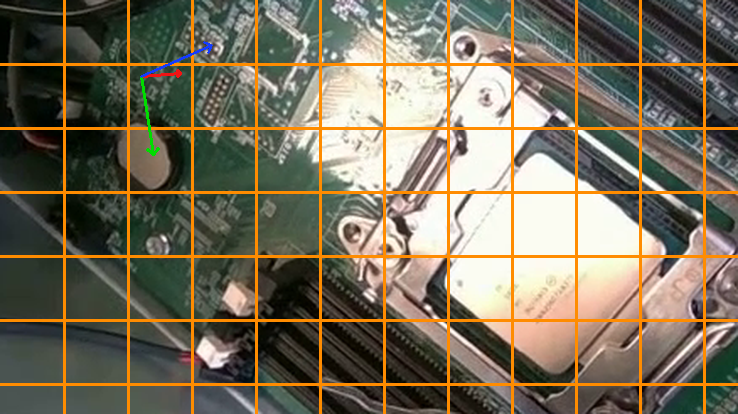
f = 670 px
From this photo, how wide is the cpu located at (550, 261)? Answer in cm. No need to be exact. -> The cpu located at (550, 261): about 4 cm.
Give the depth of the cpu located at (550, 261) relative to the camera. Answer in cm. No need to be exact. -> 16 cm from the camera.
